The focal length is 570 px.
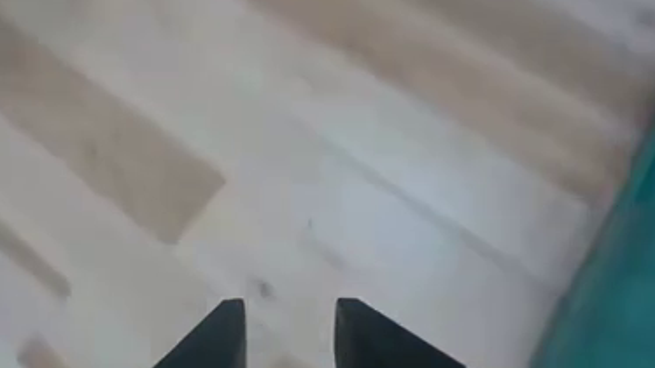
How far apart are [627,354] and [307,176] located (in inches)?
5.82

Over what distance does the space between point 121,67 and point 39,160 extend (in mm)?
68

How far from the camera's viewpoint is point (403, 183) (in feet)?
0.917

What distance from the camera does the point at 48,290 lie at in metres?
0.258

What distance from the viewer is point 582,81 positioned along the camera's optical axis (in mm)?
300

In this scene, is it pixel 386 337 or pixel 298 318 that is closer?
pixel 386 337

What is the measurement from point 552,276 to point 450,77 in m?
0.107

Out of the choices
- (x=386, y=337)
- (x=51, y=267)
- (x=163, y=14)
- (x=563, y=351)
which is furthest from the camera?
(x=163, y=14)

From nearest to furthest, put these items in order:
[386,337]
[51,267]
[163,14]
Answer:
[386,337] → [51,267] → [163,14]

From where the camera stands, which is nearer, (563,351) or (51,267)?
(563,351)

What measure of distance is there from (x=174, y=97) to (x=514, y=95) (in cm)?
17.0

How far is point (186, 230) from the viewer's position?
27.0cm

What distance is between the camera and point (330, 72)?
30.2 cm

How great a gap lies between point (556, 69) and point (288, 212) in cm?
14.9

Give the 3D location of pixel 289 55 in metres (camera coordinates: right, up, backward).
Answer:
(-0.021, 0.068, -0.306)

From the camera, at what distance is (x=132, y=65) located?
0.305m

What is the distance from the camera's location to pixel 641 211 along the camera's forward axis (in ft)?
0.802

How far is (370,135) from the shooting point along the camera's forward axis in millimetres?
289

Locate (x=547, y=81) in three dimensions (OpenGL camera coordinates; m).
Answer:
(0.105, 0.049, -0.300)

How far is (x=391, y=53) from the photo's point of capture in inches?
12.06

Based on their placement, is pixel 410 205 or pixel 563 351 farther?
pixel 410 205

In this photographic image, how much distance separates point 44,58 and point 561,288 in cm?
28.8

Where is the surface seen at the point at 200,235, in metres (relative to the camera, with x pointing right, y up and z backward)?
(-0.062, -0.025, -0.269)
